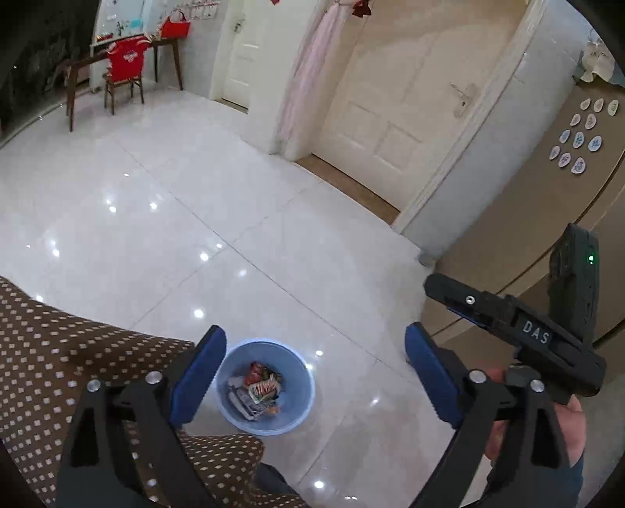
The spot at pixel (275, 192) and the light blue trash bin near (303, 406): which one is nearer to the camera?
A. the spot at pixel (275, 192)
B. the light blue trash bin near (303, 406)
B
The spot at pixel (315, 164) and the spot at pixel (168, 162): which is further from the camera?
A. the spot at pixel (168, 162)
B. the spot at pixel (315, 164)
B
Where along the depth axis is the spot at pixel (188, 427), counting from the camera?
A. 260cm
B. 54cm
C. 118cm
D. 24cm
B
Is the spot at pixel (183, 76) more than 450cm from where the picture was taken?
A. Yes
B. No
B
Estimate the camera's range to the spot at pixel (161, 193).
A. 173cm
B. 63cm
C. 104cm
C
